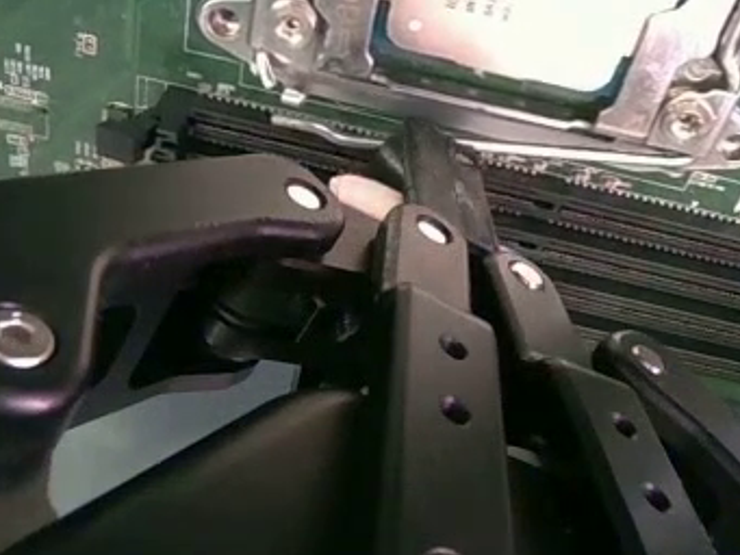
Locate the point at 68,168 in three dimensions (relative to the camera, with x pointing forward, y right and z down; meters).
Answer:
(0.178, -0.063, -0.023)

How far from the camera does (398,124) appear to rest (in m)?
0.16

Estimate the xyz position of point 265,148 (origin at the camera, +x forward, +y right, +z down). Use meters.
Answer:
(0.162, -0.020, -0.025)

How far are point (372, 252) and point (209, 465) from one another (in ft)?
0.15

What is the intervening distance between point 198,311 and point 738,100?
104mm

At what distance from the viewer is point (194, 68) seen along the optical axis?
159 mm

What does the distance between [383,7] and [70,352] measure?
0.292ft

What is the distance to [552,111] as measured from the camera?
149mm

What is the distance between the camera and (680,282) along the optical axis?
175mm

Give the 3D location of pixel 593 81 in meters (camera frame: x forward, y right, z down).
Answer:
(0.143, 0.038, -0.033)

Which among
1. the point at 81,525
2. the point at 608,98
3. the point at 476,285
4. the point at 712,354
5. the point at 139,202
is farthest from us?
the point at 712,354

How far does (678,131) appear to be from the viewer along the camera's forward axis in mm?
149

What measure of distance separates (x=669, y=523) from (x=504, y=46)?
0.275 feet

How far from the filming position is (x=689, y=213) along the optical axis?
0.17 meters

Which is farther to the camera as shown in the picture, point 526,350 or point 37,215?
point 526,350

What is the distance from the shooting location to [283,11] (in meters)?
0.14

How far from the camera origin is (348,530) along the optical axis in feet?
0.24

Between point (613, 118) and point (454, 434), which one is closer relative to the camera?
point (454, 434)

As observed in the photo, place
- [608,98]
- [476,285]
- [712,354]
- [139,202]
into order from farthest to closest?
[712,354] > [608,98] > [476,285] > [139,202]

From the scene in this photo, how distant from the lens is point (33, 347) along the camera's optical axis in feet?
0.23

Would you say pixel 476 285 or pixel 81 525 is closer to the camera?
pixel 81 525

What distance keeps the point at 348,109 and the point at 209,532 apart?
0.10 meters

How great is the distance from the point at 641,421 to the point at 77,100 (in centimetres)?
12.2
